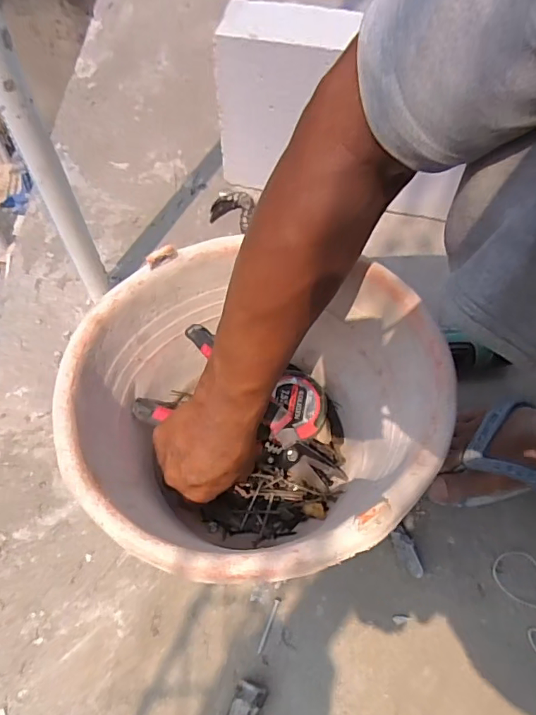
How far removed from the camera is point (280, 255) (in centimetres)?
29.8

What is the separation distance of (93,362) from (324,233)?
0.671 feet

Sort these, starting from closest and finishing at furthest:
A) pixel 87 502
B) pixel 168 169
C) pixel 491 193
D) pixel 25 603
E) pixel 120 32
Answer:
pixel 491 193
pixel 87 502
pixel 25 603
pixel 168 169
pixel 120 32

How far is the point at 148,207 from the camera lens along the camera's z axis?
0.72m

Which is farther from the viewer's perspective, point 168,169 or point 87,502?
point 168,169

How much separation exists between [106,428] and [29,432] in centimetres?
20.9

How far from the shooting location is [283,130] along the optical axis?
0.67 m

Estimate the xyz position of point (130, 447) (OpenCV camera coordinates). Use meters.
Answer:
(-0.121, 0.082, 0.410)

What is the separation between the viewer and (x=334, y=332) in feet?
1.54

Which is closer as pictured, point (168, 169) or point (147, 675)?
point (147, 675)

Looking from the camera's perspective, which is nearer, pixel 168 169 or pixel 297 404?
pixel 297 404

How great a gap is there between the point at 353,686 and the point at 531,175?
41.4 cm

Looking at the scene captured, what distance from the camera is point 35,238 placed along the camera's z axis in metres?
0.69

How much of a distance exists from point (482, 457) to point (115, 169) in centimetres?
64.7

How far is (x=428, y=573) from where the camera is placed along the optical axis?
0.47 meters

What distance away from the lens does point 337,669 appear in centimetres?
41.7

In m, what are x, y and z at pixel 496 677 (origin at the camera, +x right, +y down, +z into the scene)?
(0.203, 0.290, 0.421)

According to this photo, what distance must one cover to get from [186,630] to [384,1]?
47.0 centimetres

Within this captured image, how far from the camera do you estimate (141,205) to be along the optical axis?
0.73 metres

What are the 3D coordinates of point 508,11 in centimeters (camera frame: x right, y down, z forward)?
(8.2, -11.8, 19.2)

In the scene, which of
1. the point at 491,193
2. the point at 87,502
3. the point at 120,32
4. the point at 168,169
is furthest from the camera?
the point at 120,32

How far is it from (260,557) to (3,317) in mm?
507

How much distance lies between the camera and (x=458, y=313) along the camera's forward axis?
0.24 meters
